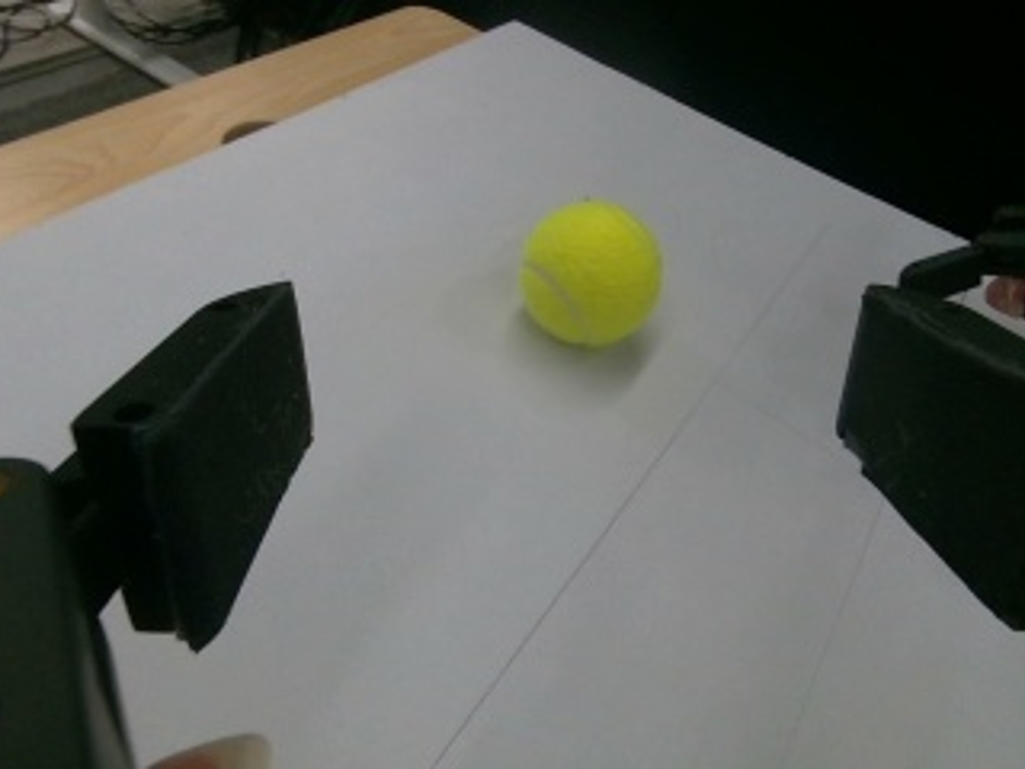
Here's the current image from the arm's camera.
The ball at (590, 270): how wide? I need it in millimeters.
Around 63 mm
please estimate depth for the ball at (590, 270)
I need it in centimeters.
Around 29.6 cm
